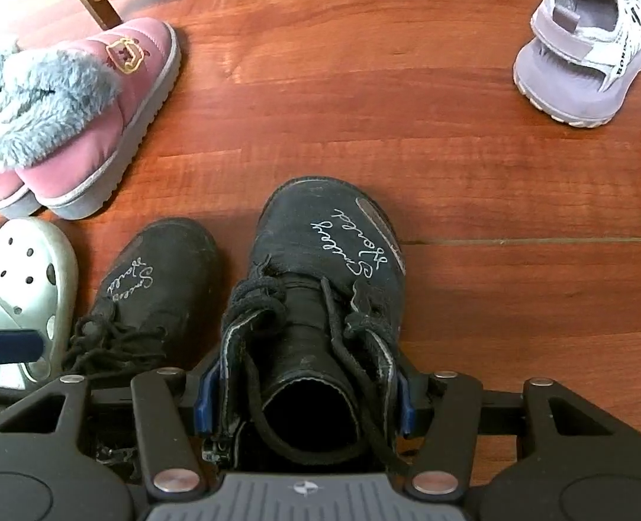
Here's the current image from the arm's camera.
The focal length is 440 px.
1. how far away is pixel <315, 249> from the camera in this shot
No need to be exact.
~16 centimetres
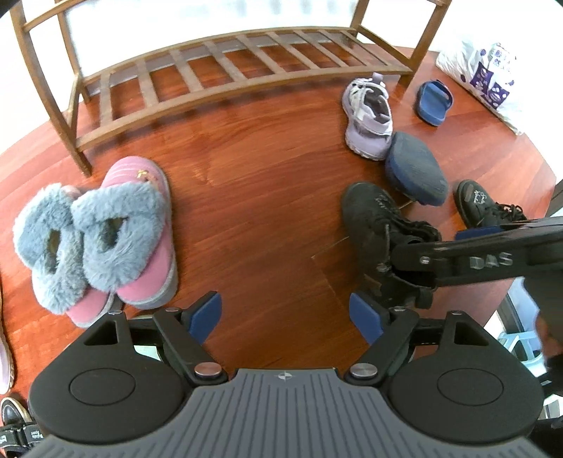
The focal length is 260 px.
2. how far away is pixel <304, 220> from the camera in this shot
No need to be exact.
~32 centimetres
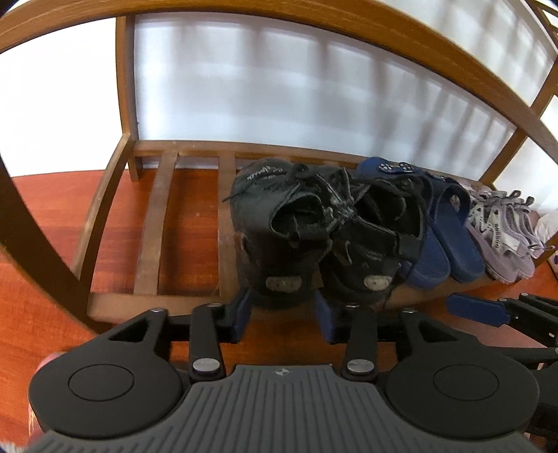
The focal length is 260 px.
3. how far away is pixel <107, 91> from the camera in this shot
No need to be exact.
~23 centimetres
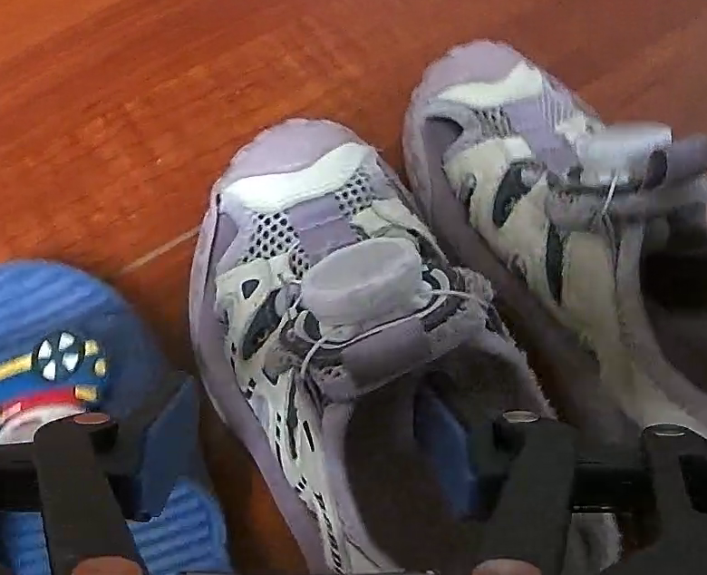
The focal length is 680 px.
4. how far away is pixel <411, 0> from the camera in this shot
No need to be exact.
~31 centimetres
